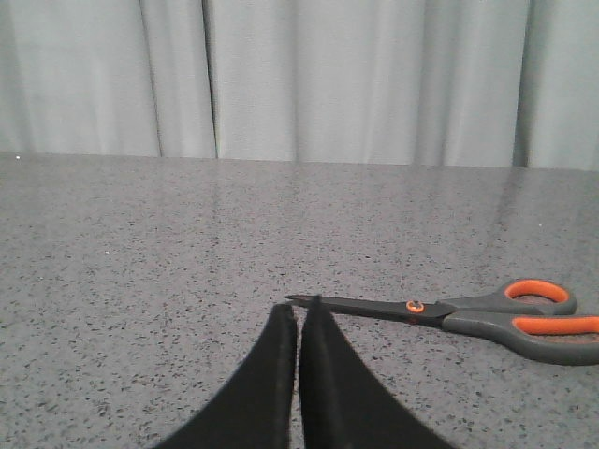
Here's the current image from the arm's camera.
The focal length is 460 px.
L/R of the scissors at column 498, row 317 w.r.t. gripper: right
tool tip to the scissors at column 498, row 317 along axis (centimetres): 13.7
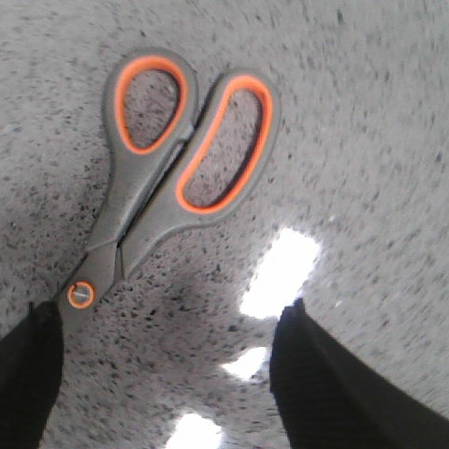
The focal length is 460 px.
tool tip to the scissors at column 147, row 206 along axis (centimetres): 8.6
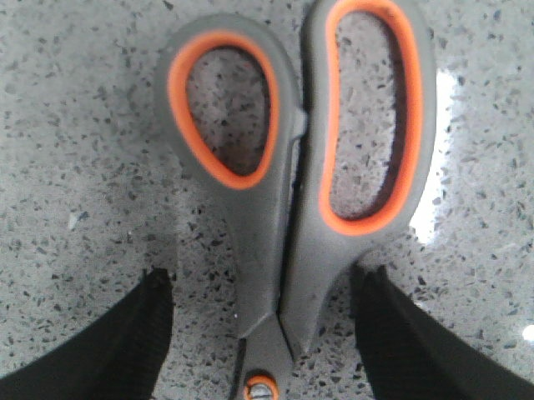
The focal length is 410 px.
tool tip to the scissors at column 292, row 258 along axis (centimetres): 0.7
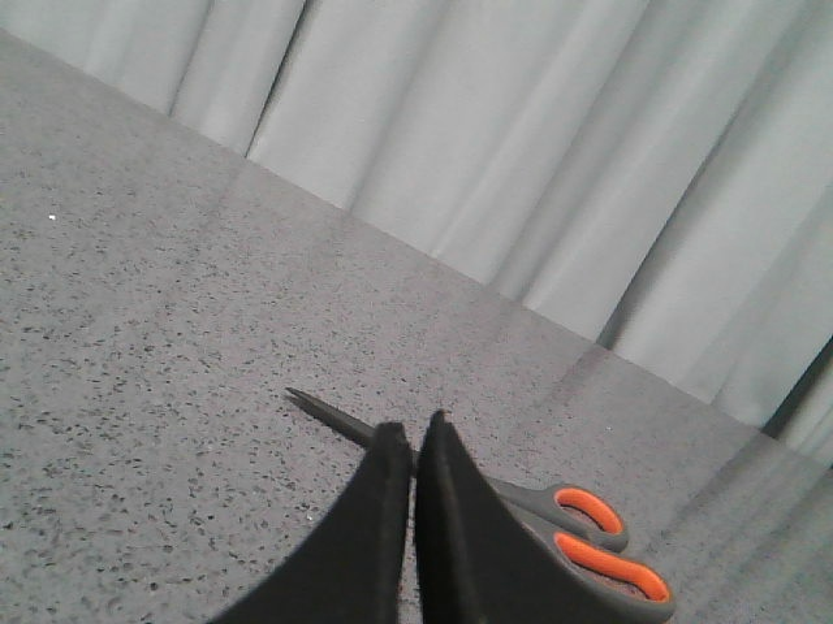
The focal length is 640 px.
tool tip to the scissors at column 560, row 507 along axis (centimetres): 16.4
